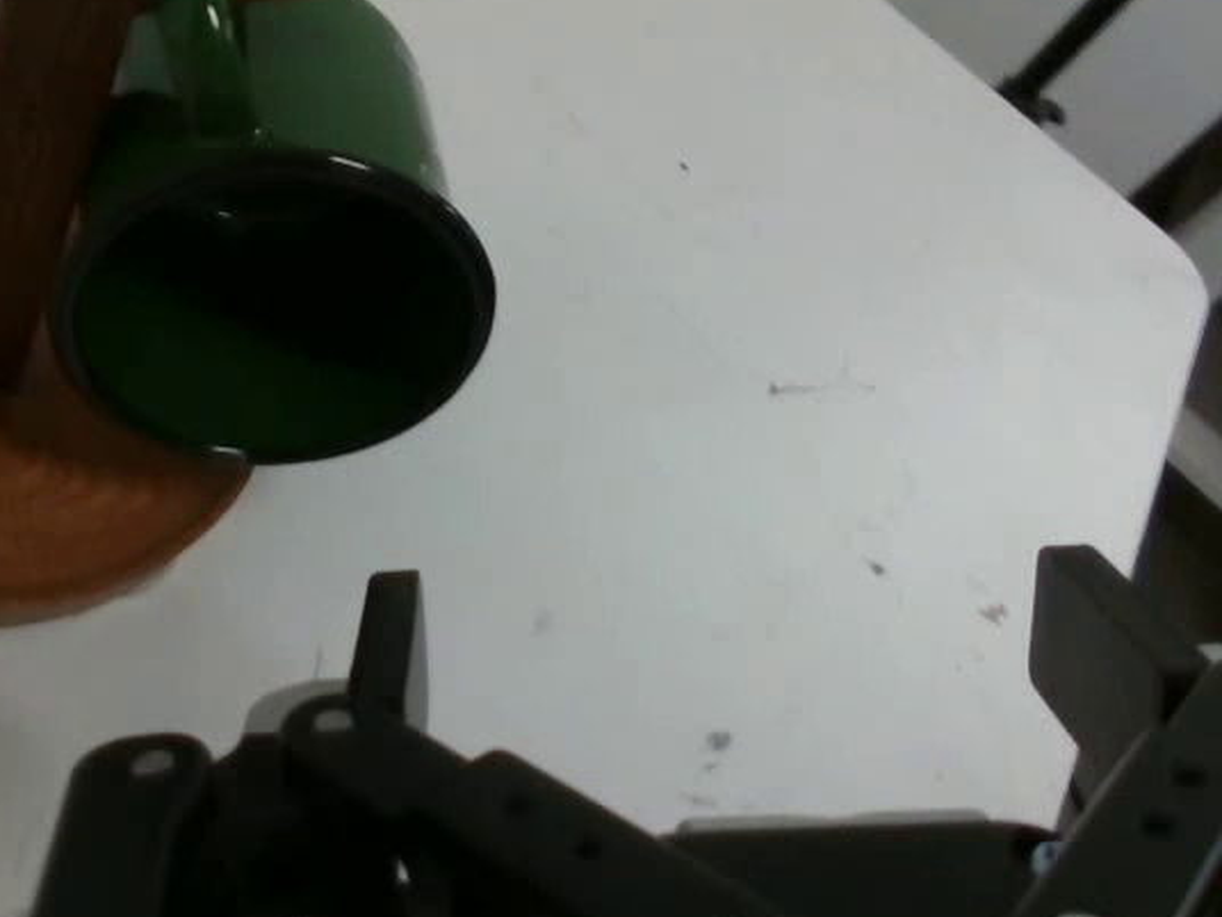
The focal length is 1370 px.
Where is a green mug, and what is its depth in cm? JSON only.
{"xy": [277, 293], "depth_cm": 33.8}
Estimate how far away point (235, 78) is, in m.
0.25
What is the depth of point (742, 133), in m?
0.57
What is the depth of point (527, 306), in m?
0.47
